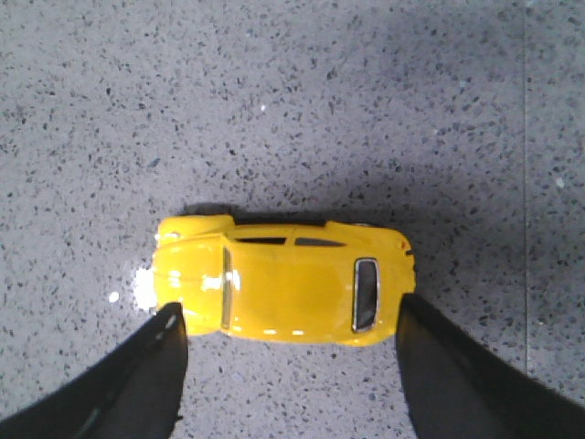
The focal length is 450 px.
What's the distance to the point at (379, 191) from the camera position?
around 18.8 cm
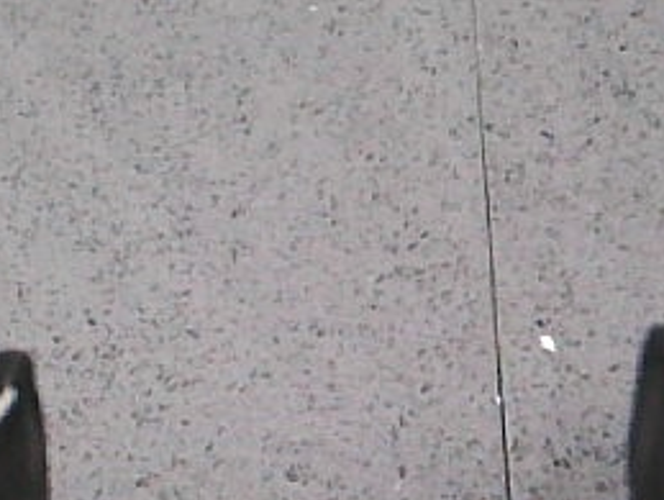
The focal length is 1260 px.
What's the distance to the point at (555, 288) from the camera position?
around 35.1 cm
